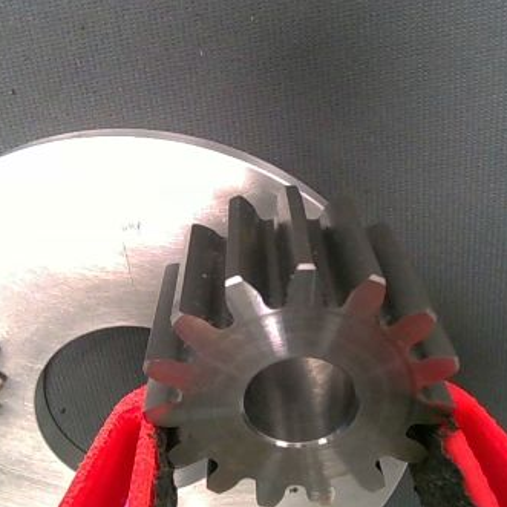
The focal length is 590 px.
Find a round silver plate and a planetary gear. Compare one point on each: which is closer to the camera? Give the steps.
Round silver plate: pixel (51, 242), depth: about 12.5 cm
Planetary gear: pixel (299, 348), depth: about 7.5 cm
Compare the depths: 7.5 < 12.5
Closer: planetary gear
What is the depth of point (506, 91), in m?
0.120
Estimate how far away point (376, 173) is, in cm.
12.7
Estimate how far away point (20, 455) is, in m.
0.149
